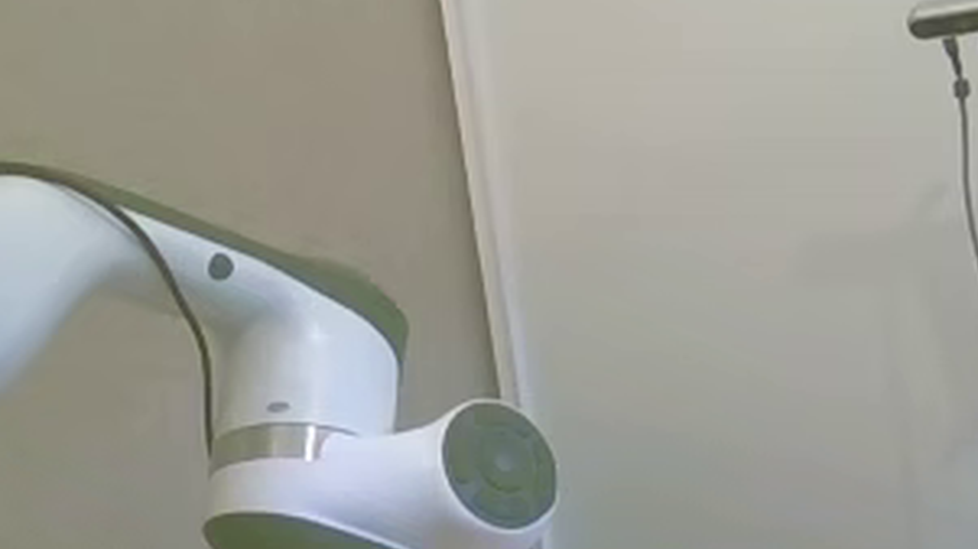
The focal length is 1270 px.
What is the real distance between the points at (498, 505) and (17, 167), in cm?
27.0
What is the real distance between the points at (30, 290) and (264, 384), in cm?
15.7
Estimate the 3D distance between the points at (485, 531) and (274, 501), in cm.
10.5
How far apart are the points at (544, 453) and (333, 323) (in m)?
0.132
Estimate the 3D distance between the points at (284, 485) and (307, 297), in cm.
10.6
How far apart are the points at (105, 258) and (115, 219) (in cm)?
2.2
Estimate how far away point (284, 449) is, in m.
0.638
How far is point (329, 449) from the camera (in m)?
0.640
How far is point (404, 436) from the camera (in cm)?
64.3
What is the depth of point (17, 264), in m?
0.515
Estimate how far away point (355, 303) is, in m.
0.688
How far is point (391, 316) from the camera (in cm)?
70.7
